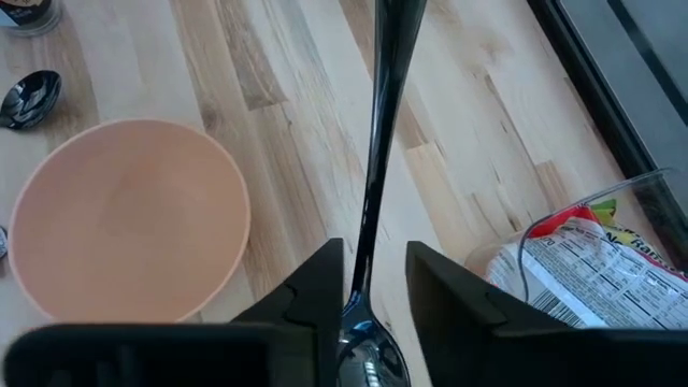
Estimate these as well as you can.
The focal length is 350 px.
If the camera turned toward the metal spoon at (29, 100) and badly overshot, from which edge of the view would the metal spoon at (29, 100) leave, left or right?
A. right
B. left
Answer: A. right
To centre the bowl at (130, 221) in the photo, should the bowl at (130, 221) be slid right or left, as seen from the camera?
A. left
B. right
Answer: B. right
